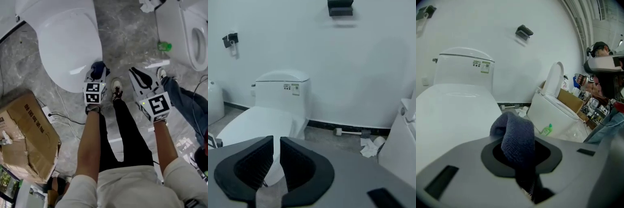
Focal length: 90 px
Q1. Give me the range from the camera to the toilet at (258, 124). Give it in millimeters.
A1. 409 mm

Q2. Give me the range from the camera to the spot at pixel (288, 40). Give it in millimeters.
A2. 640 mm

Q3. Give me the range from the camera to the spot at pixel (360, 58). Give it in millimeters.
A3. 664 mm

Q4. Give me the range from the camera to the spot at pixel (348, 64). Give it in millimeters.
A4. 700 mm

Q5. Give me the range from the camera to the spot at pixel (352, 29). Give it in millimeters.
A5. 562 mm

